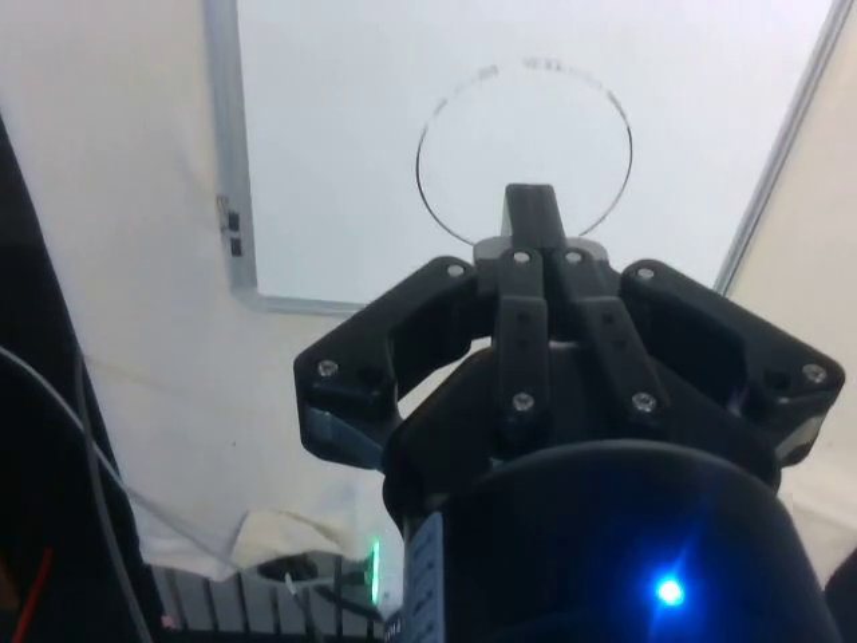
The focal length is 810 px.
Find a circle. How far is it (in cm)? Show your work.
Pixel: (530, 119)
Edges: (415, 158), (632, 140)
Size in pixels = sqrt((632 - 415)**2 + (158 - 140)**2) = 218 px
Actual size ~ 15.3 cm
Distance from the camera = focal length * actual size / size in pixels = 810 * 15.3 / 218 = 56.8 cm
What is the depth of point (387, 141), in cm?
57.7
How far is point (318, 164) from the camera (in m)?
0.591
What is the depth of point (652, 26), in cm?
51.7
